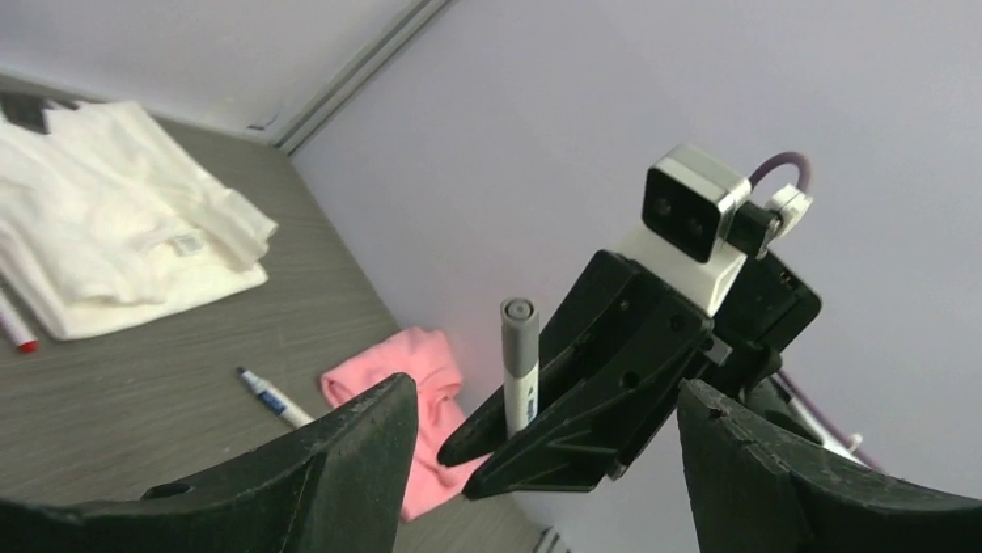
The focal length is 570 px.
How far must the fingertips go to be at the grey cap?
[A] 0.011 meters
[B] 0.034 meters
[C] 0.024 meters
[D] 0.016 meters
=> [B] 0.034 meters
